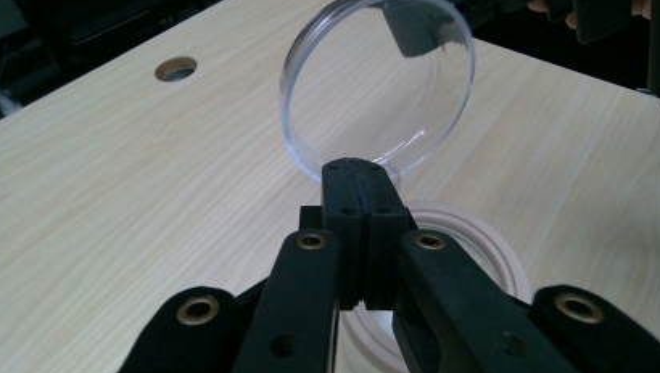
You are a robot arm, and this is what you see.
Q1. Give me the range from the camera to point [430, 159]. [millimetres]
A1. ~306 mm

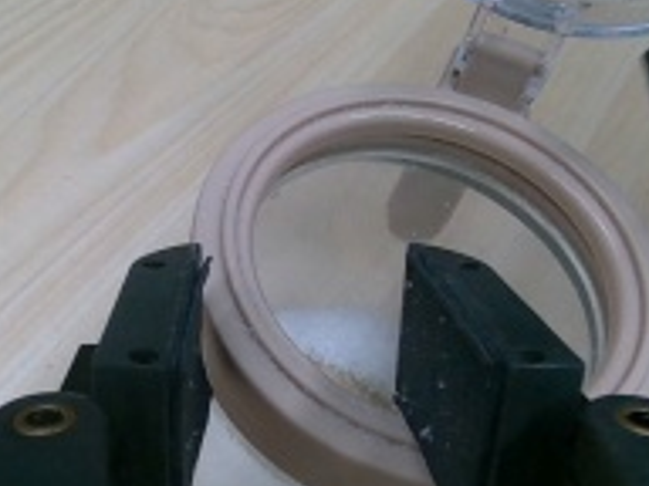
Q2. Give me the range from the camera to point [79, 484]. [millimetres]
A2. ~61 mm

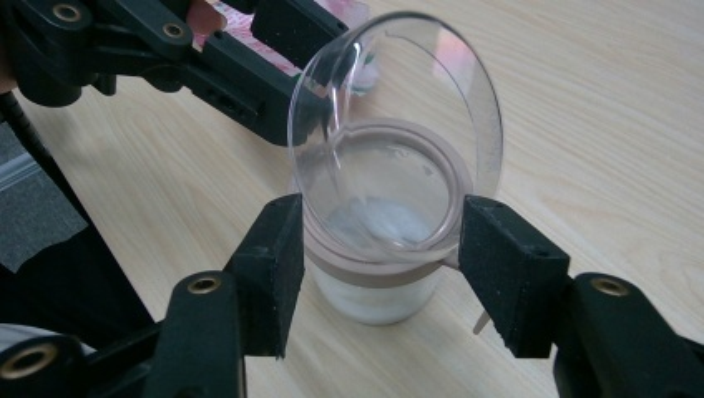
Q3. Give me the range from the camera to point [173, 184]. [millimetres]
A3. ~274 mm

